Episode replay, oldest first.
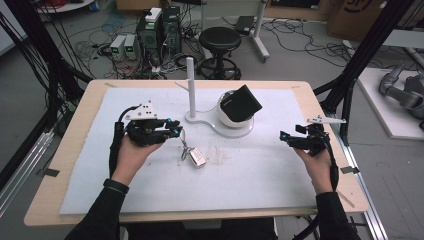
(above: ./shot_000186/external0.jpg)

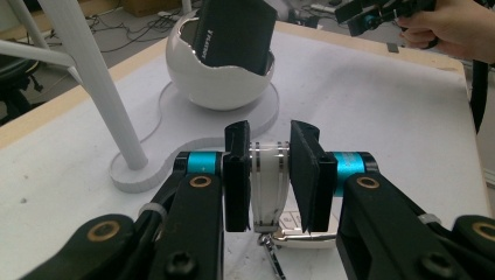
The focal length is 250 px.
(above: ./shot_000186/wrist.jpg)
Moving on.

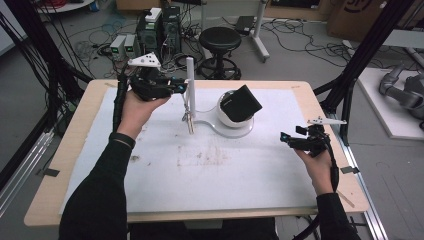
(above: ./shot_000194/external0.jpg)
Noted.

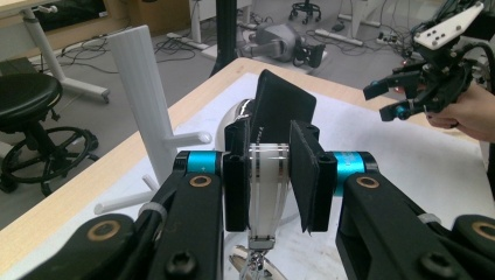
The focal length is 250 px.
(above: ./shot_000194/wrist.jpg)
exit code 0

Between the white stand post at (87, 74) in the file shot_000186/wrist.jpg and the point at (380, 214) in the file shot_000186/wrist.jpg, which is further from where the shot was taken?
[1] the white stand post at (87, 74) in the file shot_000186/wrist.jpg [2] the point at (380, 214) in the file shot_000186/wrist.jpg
1
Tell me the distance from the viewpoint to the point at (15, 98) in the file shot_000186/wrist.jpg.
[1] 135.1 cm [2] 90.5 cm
2
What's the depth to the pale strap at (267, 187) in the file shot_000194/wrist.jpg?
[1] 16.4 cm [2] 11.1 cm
2
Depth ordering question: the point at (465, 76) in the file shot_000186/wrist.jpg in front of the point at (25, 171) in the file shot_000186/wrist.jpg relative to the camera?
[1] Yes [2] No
2
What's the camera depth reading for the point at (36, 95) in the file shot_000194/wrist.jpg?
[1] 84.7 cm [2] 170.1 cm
1
